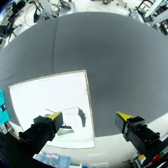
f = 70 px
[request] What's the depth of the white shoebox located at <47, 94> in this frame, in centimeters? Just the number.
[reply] 30.3
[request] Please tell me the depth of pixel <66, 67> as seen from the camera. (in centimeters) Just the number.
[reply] 29.2
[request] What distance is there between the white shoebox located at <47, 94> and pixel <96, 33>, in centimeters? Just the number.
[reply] 35.2
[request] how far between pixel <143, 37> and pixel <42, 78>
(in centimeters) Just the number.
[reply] 57.2
